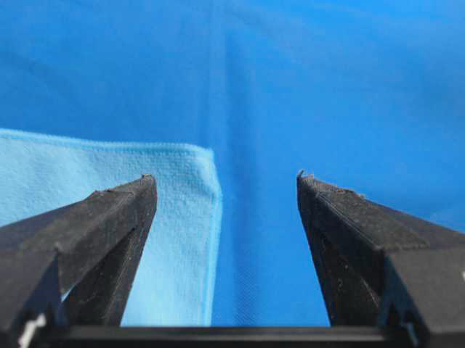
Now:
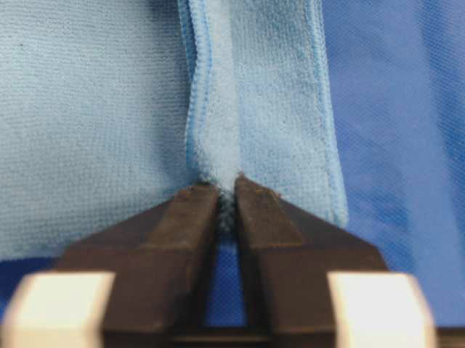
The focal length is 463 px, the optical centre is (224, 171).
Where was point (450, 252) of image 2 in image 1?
out of view
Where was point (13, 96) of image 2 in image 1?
out of view
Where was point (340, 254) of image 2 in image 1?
on the gripper
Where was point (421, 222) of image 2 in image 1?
out of view
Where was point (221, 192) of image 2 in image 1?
moved
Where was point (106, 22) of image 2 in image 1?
out of view
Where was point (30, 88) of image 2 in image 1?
out of view
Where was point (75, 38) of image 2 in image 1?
out of view
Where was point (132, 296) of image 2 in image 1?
on the gripper
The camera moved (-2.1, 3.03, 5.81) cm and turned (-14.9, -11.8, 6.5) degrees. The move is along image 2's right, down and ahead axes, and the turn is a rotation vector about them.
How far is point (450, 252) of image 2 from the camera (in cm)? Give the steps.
In image 1: out of view, so can't triangulate
Depth: about 16.7 cm
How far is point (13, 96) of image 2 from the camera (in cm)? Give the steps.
In image 1: out of view, so can't triangulate
Depth: about 15.8 cm
